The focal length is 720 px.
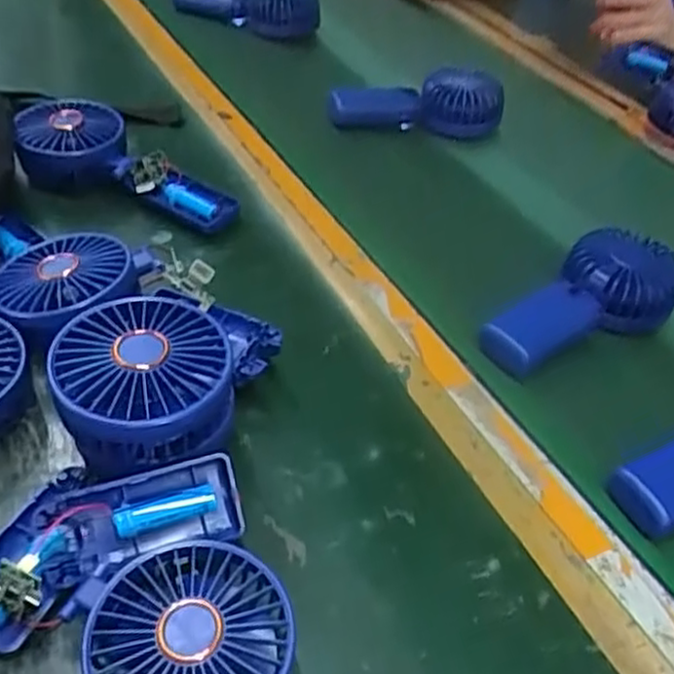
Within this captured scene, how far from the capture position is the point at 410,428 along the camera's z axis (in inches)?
17.66

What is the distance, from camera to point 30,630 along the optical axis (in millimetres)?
325

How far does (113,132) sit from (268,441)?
321 millimetres

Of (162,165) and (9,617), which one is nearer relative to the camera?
(9,617)

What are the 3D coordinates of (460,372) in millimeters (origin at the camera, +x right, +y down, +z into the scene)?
(83, 24, 485)

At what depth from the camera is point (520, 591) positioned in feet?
1.233

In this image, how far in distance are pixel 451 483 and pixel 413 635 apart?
0.313 ft

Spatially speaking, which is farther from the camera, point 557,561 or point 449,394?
point 449,394

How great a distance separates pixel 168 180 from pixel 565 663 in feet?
1.474

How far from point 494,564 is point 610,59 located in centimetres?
80.2

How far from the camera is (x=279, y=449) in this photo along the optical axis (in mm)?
431

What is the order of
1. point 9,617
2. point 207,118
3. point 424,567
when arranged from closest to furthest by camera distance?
point 9,617
point 424,567
point 207,118

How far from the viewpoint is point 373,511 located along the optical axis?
40.3cm

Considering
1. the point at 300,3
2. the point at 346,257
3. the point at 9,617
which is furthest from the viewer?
the point at 300,3

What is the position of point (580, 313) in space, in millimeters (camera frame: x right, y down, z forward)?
(179, -18, 529)

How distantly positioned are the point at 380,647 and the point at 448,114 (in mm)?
553

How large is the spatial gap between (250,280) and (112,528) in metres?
0.234

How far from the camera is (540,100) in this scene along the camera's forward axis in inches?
34.66

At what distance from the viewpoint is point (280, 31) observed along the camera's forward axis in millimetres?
903

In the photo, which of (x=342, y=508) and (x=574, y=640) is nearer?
(x=574, y=640)

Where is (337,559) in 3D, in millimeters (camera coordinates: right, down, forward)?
(0, 118, 381)

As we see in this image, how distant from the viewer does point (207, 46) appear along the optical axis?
95.9 cm

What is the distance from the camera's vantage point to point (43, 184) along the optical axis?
602mm
